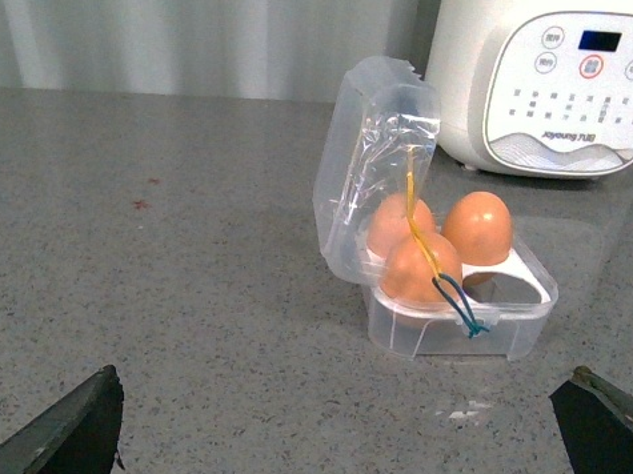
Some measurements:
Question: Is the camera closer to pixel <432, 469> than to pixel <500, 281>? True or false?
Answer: true

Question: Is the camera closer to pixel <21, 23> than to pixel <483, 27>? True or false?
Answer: false

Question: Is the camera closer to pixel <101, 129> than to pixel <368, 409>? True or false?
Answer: false

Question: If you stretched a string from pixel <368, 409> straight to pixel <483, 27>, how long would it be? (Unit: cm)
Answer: 35.9 centimetres

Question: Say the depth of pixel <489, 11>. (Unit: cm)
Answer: 46.0 centimetres

